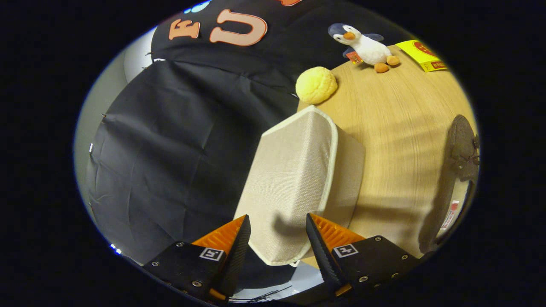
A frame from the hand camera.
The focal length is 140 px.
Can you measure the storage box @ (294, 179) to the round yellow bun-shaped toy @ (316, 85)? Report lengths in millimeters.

Approximately 406 mm.

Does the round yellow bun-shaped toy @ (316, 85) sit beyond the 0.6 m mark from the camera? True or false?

False.

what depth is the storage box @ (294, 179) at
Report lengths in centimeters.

Approximately 17.5 cm.

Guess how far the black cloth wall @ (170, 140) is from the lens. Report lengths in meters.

Approximately 0.593 m.

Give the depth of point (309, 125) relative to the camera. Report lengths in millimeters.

Approximately 190 mm.

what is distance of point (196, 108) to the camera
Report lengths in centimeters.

Approximately 67.3 cm.

